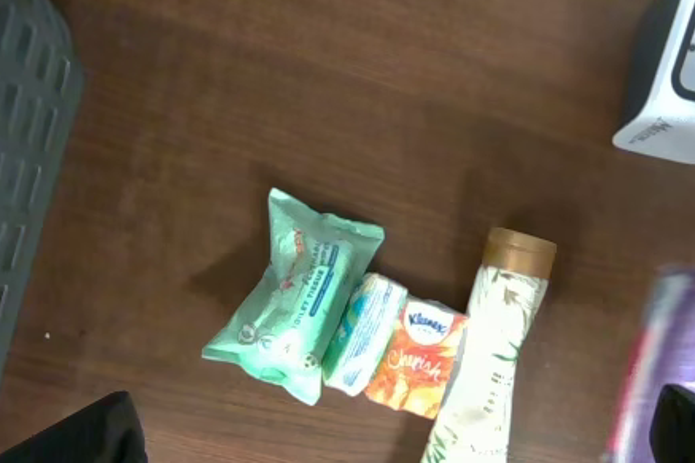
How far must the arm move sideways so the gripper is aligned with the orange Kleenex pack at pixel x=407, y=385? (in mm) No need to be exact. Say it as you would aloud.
Right five millimetres.
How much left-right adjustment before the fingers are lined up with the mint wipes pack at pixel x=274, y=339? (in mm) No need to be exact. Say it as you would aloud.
Left seventy-eight millimetres.
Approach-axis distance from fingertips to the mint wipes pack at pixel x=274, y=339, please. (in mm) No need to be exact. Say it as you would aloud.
One hundred eighty-seven millimetres.
